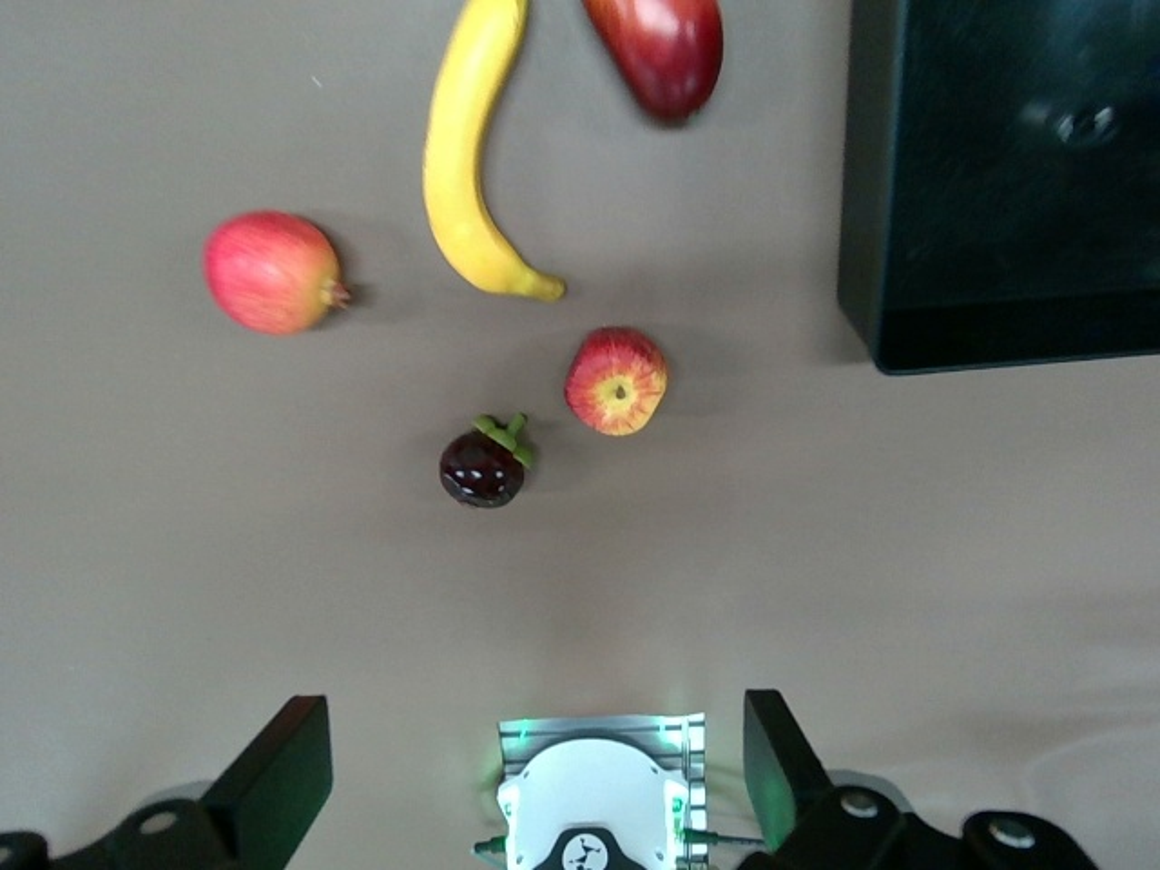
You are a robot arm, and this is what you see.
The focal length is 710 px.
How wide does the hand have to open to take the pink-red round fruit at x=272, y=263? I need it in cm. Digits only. 7.7
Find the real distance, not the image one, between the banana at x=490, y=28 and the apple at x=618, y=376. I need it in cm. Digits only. 21.2
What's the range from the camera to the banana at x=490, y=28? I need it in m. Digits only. 0.391
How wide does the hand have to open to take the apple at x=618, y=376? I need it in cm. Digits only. 6.0
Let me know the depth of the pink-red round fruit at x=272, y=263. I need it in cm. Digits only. 41.6
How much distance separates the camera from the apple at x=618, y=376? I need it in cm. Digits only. 44.9
